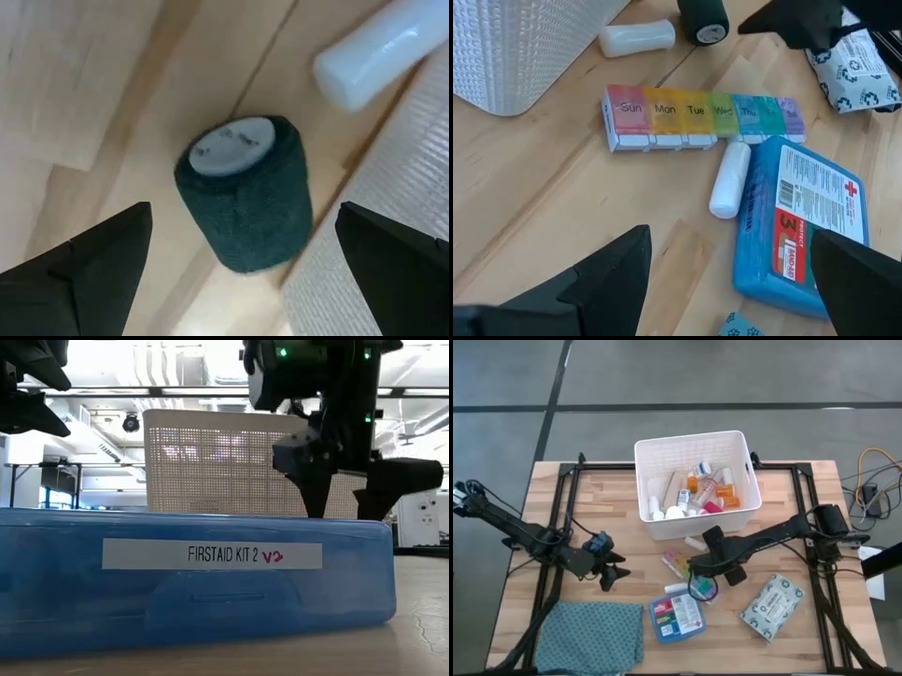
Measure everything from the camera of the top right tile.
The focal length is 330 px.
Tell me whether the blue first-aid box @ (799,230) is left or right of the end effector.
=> right
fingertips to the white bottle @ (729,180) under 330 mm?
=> Yes.
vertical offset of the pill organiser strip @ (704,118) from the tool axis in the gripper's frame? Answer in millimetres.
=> up 7
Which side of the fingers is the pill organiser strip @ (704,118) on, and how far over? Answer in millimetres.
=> left 8
